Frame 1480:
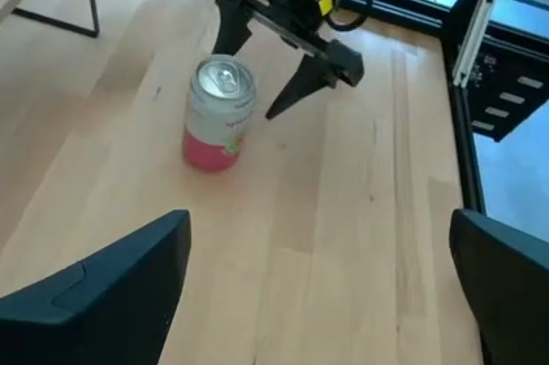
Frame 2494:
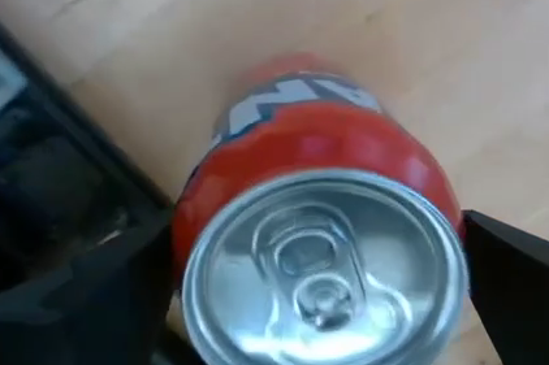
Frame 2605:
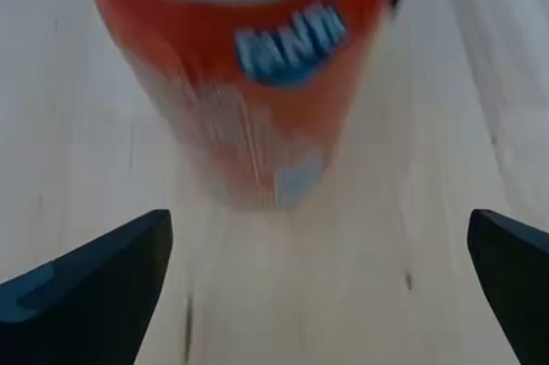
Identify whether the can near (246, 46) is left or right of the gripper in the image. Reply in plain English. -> The answer is left.
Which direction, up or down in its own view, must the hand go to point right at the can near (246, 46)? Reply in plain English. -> I'd say up.
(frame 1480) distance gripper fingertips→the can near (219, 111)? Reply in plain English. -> Roughly 0.289 m.
